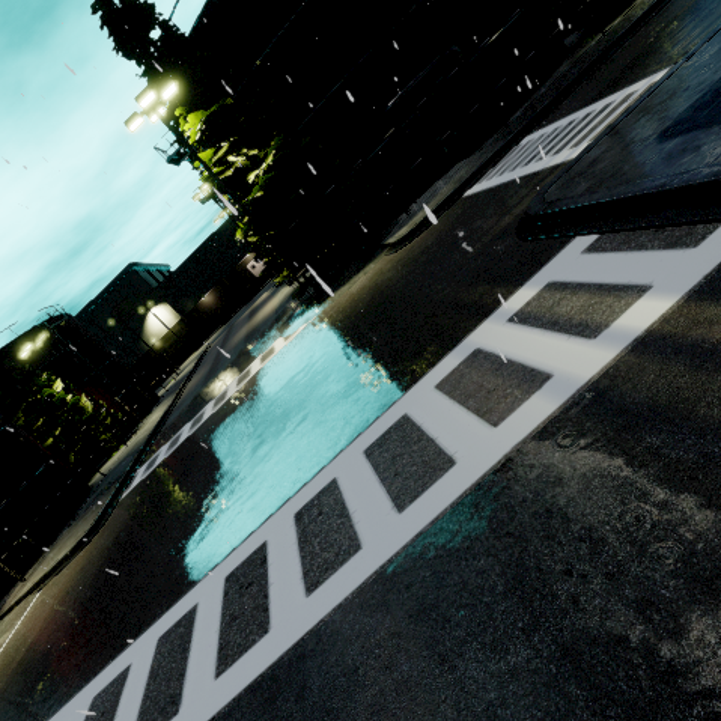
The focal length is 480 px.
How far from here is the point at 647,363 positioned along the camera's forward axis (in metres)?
4.57

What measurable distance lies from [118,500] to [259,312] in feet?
84.4

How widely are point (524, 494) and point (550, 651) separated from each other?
4.53 ft

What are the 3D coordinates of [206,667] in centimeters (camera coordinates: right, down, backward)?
(-185, 366, -552)

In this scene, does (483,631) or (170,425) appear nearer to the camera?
(483,631)

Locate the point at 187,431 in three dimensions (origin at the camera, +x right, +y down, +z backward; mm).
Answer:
(-7545, 3059, -20137)

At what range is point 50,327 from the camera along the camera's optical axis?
38.6 m

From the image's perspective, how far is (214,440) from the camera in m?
14.9

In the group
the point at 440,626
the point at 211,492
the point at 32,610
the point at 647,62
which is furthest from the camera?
the point at 32,610

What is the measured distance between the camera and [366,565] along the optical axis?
501 centimetres

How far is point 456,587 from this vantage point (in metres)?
4.01

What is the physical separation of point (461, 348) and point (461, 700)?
4998 millimetres

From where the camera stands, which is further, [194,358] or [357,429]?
[194,358]

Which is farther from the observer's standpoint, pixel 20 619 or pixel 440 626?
pixel 20 619

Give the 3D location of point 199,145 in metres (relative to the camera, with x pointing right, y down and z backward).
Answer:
(-6.91, -9.11, -20.06)

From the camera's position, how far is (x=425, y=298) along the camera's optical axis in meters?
10.8

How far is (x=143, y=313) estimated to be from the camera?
233 feet

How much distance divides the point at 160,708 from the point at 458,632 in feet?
13.9

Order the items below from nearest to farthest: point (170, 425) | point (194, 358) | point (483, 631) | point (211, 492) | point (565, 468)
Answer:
point (483, 631) → point (565, 468) → point (211, 492) → point (170, 425) → point (194, 358)

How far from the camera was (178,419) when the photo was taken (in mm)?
25537

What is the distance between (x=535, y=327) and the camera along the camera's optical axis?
6472 mm

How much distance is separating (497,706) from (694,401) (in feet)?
8.68

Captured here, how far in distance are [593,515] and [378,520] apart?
2444mm
